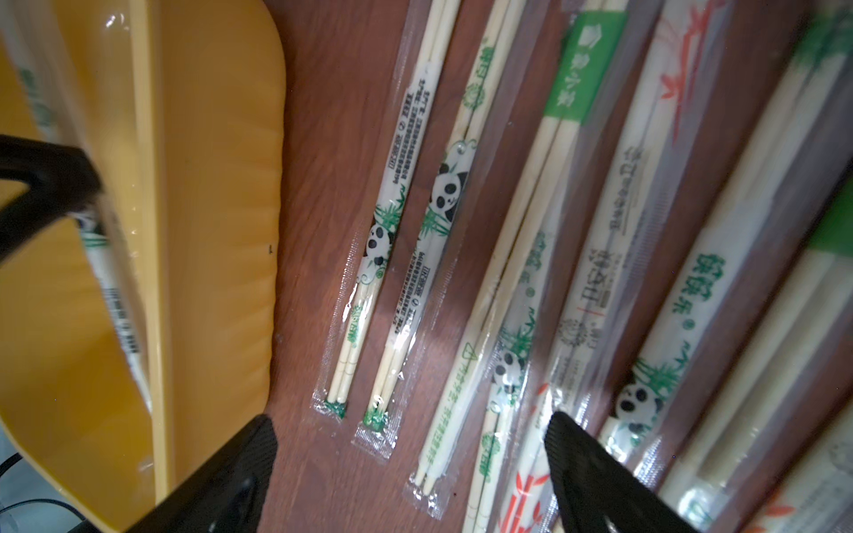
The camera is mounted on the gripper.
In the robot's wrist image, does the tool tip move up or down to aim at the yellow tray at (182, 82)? Up.
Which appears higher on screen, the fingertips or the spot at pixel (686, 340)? The spot at pixel (686, 340).
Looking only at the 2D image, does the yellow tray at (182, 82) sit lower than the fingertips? No.
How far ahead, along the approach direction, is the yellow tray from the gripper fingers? About 0.037m.
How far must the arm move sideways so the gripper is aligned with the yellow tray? Left by 0.069m.
